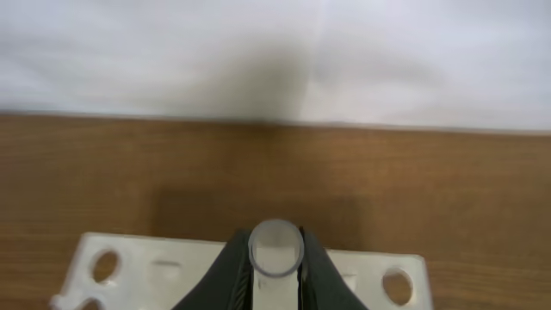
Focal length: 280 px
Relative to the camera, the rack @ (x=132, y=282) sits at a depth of 14.1 cm.
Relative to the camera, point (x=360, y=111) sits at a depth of 27.8 cm.
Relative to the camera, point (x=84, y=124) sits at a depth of 28.9 cm.
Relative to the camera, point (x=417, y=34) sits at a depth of 20.0 cm.
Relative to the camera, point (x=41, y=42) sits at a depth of 21.8 cm.
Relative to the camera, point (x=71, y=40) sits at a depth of 21.5 cm.
